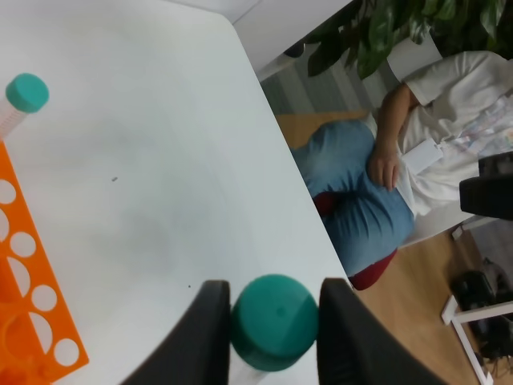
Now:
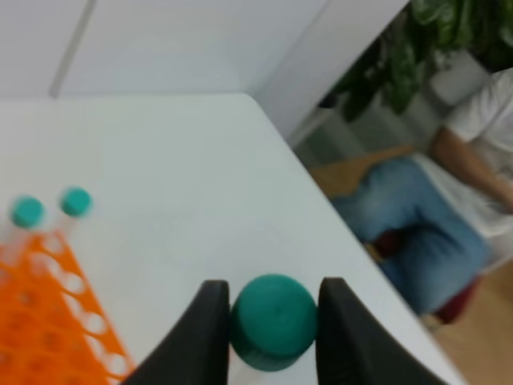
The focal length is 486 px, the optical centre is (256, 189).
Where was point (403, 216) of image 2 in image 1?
[345, 181]
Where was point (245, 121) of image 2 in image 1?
[218, 47]
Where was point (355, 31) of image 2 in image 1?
out of view
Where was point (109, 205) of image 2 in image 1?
[56, 108]
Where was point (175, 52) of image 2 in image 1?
out of view
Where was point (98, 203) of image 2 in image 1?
[44, 103]
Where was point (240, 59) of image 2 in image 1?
out of view
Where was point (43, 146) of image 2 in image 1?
out of view
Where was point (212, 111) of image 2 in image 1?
[185, 26]
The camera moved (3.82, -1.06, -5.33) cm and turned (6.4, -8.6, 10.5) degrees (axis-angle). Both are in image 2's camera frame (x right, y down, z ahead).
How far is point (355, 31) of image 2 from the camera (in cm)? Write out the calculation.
In image 1: out of view, so can't triangulate
Depth ≈ 80.7 cm
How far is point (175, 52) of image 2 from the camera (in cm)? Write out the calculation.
In image 1: out of view, so can't triangulate
Depth ≈ 59.9 cm
